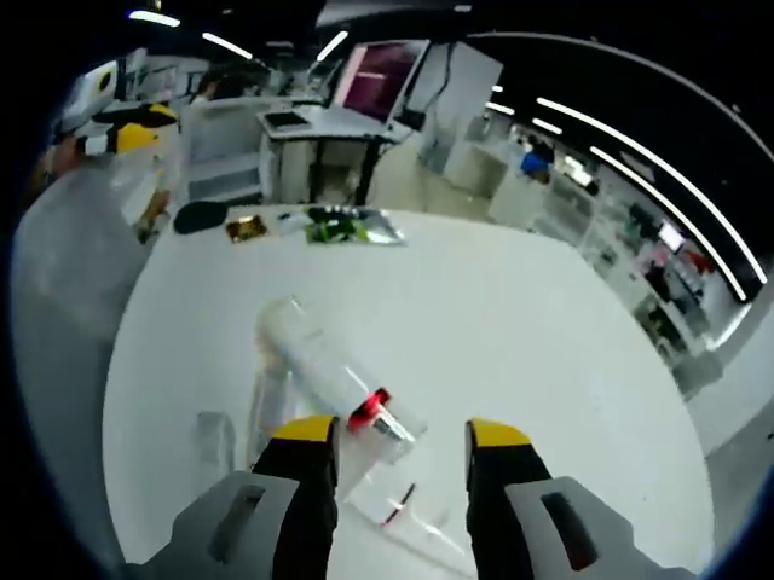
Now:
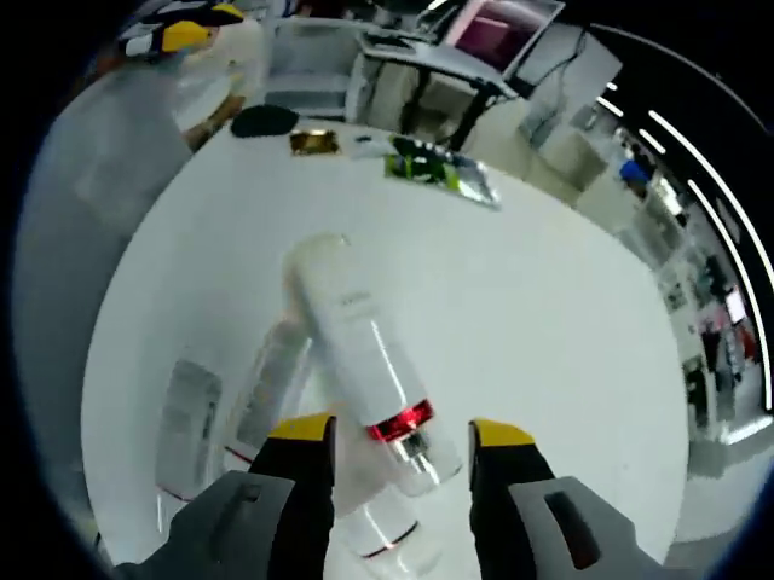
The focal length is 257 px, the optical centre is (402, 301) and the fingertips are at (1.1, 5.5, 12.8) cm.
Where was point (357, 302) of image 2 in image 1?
[315, 338]
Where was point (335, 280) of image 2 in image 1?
[297, 328]
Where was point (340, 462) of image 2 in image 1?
[341, 461]
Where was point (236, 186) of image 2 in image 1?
[195, 277]
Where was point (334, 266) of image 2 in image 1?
[293, 317]
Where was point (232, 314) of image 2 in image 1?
[224, 374]
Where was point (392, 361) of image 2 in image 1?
[351, 368]
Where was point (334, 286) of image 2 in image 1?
[297, 332]
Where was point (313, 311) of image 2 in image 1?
[286, 353]
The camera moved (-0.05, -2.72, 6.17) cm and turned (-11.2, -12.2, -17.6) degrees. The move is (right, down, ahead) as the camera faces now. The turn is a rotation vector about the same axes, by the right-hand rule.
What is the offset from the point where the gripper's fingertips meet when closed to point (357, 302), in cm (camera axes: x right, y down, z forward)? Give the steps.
In image 1: (315, 338)
Lens distortion: small
With the camera's turn undone = (315, 338) rotated by (11.2, 12.2, 17.6) degrees = (373, 269)
Parallax in y = 269 - 302 = -33 px
Pixels from centre = 269 - 301 = -32 px
Depth = (focal length × move down - pixels from centre × move ahead) / parallax = (257 × (-2.72) - (-32) × 6.17) / (-33) = (-699.04 - (-197.44)) / (-33) = -501.6 / (-33) = 15.2 cm
Right of the camera = (x - centre x) × depth / focal length = (357 - 402) × 15.2 / 257 = -2.7 cm
Down from the camera = (y - centre y) × depth / focal length = (302 - 301) × 15.2 / 257 = 0.1 cm
Offset = (right, down, depth) - fingertips = (-2.7, 0.1, 15.2) - (1.1, 5.5, 12.8) = (-3.8, -5.4, 2.4) cm
Between the fingers? no
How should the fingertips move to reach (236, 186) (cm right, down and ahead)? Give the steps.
In image 1: (195, 277)
Lens distortion: too large to triangulate
Depth ≈ 20.4 cm
Right of the camera ≈ -17.1 cm
Down from the camera ≈ -11.9 cm
Offset = (right, down, depth) - fingertips = (-17.1, -11.9, 20.4) - (1.1, 5.5, 12.8) = (-18.2, -17.4, 7.6) cm
Between the fingers? no
